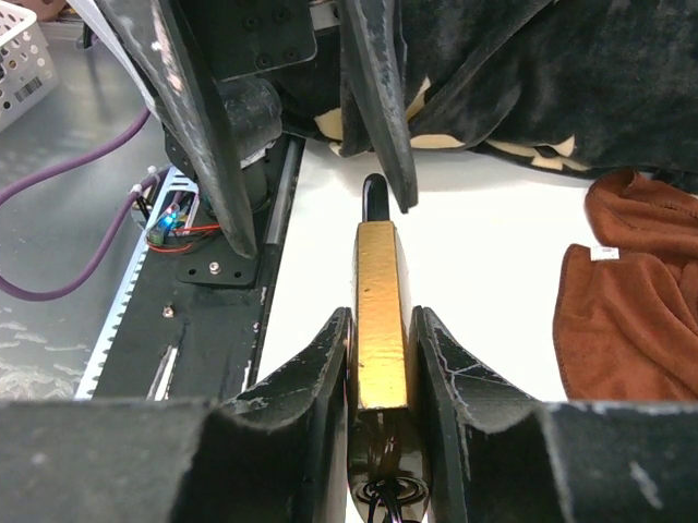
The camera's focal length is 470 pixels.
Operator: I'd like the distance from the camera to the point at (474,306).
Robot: 409mm
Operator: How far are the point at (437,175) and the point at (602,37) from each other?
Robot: 195mm
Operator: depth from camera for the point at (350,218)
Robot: 468mm
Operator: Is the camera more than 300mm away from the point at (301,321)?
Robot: yes
